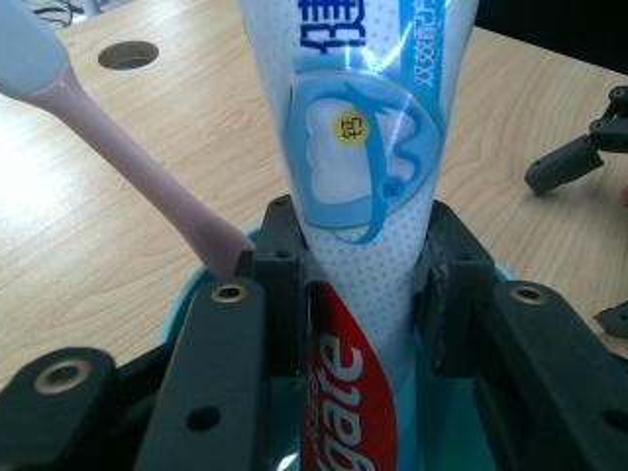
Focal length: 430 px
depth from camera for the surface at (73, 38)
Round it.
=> That's 38 cm.
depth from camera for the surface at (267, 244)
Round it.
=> That's 8 cm.
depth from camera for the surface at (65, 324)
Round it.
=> That's 21 cm.
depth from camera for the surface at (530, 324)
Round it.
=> That's 6 cm.
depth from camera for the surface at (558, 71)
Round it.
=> That's 36 cm.
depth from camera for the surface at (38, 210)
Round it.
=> That's 25 cm.
